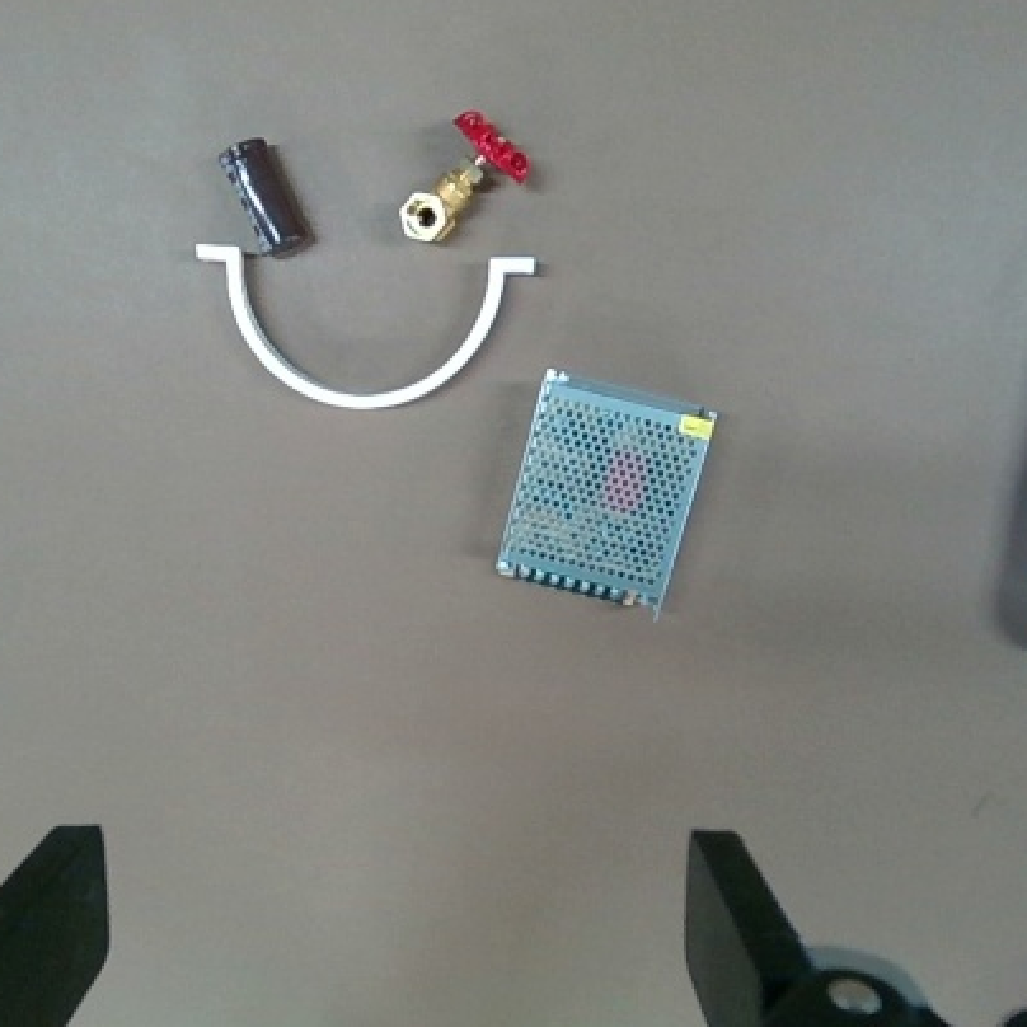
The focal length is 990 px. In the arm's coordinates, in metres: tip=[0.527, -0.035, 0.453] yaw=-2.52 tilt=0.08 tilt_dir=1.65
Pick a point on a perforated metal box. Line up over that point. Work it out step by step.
Perforated metal box: pixel (611, 469)
Spot straight below the gripper: (470, 498)
Error right in the image ≈ 0.083 m
Error up in the image ≈ 0.022 m
Image right, in the arm's axes = (cos(yaw), sin(yaw)) = (cos(-2.52), sin(-2.52)) = (-0.813, -0.582)
Image up, in the arm's axes = (-sin(yaw), cos(yaw)) = (0.582, -0.813)
Move = error right × image right + error up × image up = 0.083 × (-0.813, -0.582) + 0.022 × (0.582, -0.813) = (-0.055, -0.066) m
New position = tip + move = (0.527, -0.035) + (-0.055, -0.066) = (0.472, -0.101) m
Distance to move = √((-0.055)² + (-0.066)²) = 0.086 m
Lined up to begin with (within 0.02 m)? 0.086 ≥ 0.02, so no
